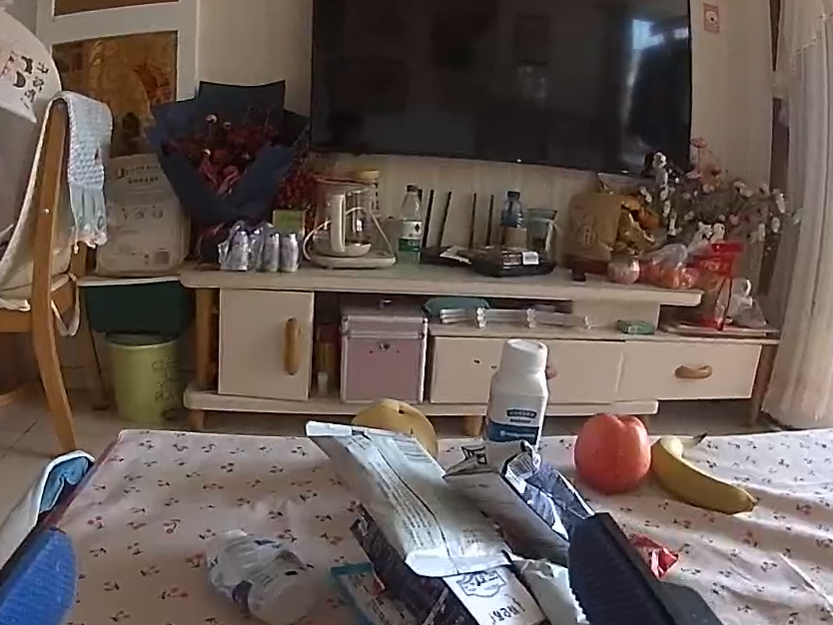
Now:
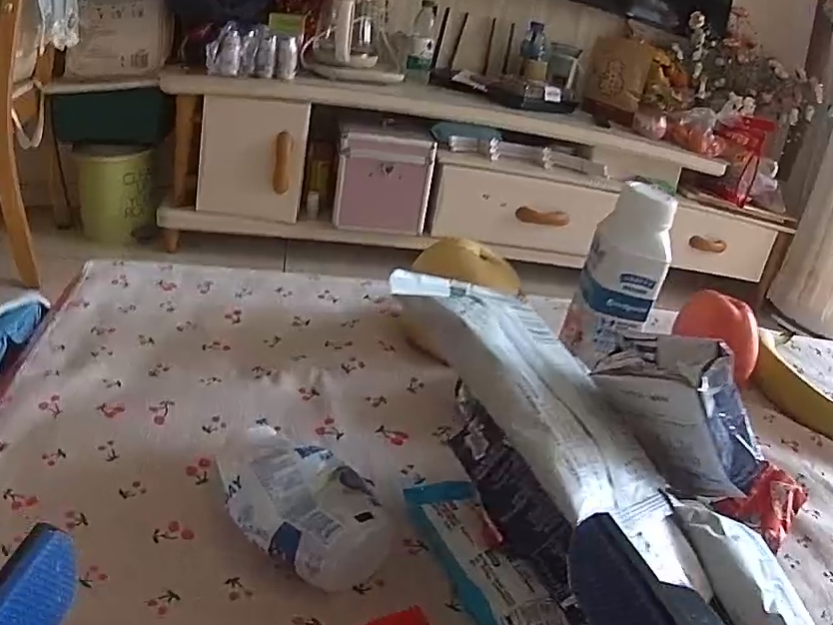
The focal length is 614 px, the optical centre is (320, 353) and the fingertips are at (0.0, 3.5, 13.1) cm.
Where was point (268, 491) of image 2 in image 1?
[234, 564]
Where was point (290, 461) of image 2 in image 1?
[250, 547]
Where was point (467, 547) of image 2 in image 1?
[365, 596]
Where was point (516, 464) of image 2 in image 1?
[381, 535]
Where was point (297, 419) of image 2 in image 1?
[265, 530]
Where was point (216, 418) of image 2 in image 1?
[209, 530]
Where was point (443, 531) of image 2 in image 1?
[352, 590]
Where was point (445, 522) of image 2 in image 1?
[354, 584]
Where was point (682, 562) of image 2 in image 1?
[513, 595]
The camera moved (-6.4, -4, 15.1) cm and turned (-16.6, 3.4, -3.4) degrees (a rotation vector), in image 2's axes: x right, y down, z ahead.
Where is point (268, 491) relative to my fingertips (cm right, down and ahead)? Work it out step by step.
In image 1: (234, 564)
Lens distortion: too large to triangulate
Depth: about 25.9 cm
Right of the camera = (x - centre x) * depth / focal length = (268 - 320) * 25.9 / 614 = -2.2 cm
Down from the camera = (y - centre y) * depth / focal length = (491 - 353) * 25.9 / 614 = 5.8 cm
From the fingertips = (right, down, depth) - fingertips = (-2.2, 5.8, 25.9) - (0.0, 3.5, 13.1) = (-2.2, 2.3, 12.8) cm
Would closing now pinch that exact spot? no
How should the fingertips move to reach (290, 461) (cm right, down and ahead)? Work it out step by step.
In image 1: (250, 547)
Lens distortion: too large to triangulate
Depth: about 27.3 cm
Right of the camera = (x - centre x) * depth / focal length = (290 - 320) * 27.3 / 614 = -1.3 cm
Down from the camera = (y - centre y) * depth / focal length = (461 - 353) * 27.3 / 614 = 4.8 cm
From the fingertips = (right, down, depth) - fingertips = (-1.3, 4.8, 27.3) - (0.0, 3.5, 13.1) = (-1.3, 1.3, 14.2) cm
Would closing now pinch that exact spot? no
